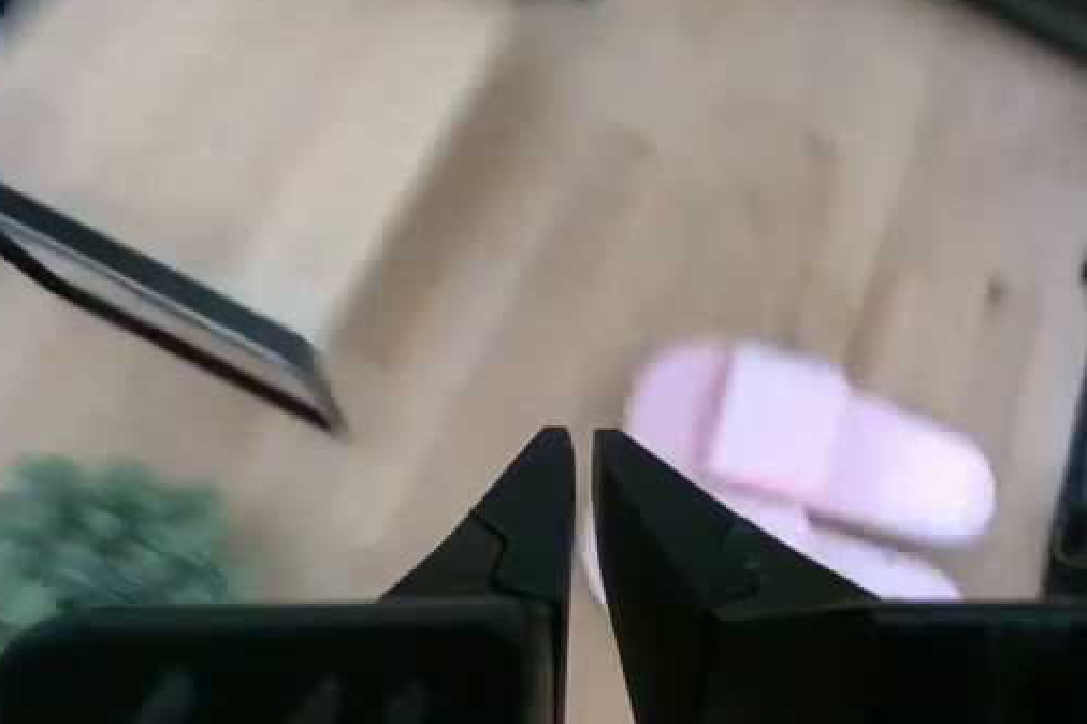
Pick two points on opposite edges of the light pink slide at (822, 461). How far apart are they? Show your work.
Physical span ≈ 23.4 cm
Edges: (652, 368), (968, 542)
Span in the image = √((968 - 652)² + (542 - 368)²) = 361 px
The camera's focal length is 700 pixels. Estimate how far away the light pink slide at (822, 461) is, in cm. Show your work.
Distance from the camera = focal length × physical span / span in the image = 700 × 23.4 / 361 = 45.4 cm
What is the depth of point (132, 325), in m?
0.428
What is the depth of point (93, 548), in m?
0.283
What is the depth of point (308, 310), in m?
0.301
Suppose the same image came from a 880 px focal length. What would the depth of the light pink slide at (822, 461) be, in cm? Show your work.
Distance from the camera = focal length × physical span / span in the image = 880 × 23.4 / 361 = 57.0 cm
